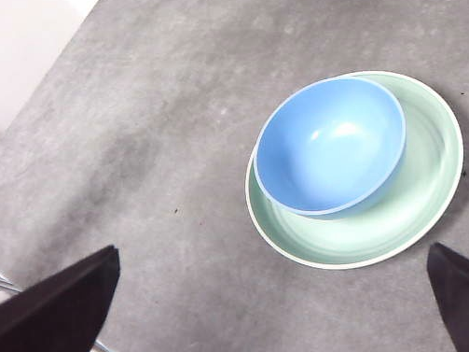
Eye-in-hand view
From the lens, the bowl near <331, 146> is about 41.9 cm away.
In the left-right direction, the bowl near <331, 146> is displaced from the claw by 5.8 cm to the right.
The remaining forward travel before the fingers are even with the plate near <362, 239> is 20.4 cm.
Relative to the jaws, the side-to-side position of the plate near <362, 239> is 7.5 cm to the right.
